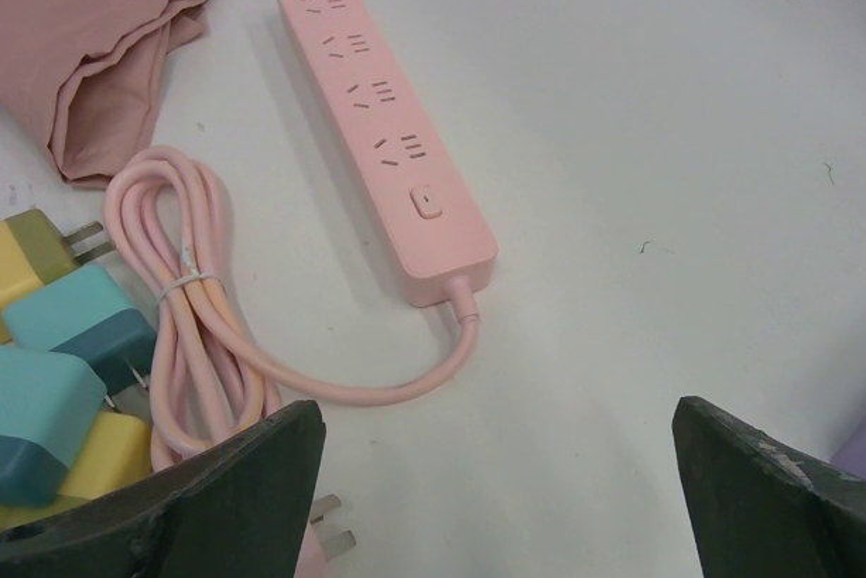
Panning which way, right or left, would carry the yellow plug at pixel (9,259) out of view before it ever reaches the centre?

right

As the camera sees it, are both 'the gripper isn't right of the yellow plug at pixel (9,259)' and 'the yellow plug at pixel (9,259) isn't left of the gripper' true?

no

